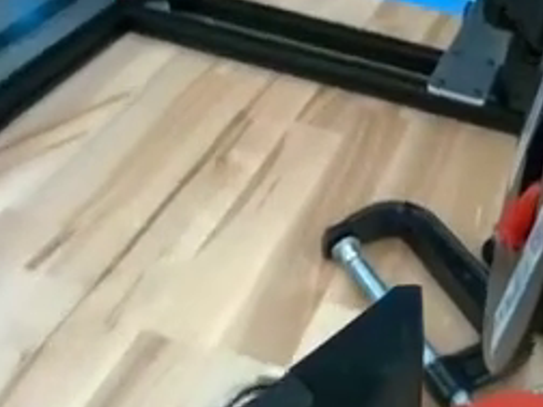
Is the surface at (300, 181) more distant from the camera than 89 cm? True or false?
false

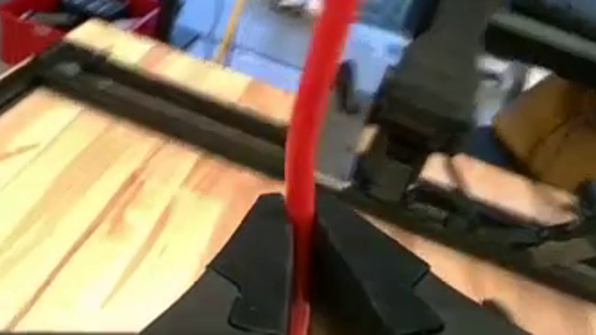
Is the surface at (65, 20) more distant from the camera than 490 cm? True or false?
false

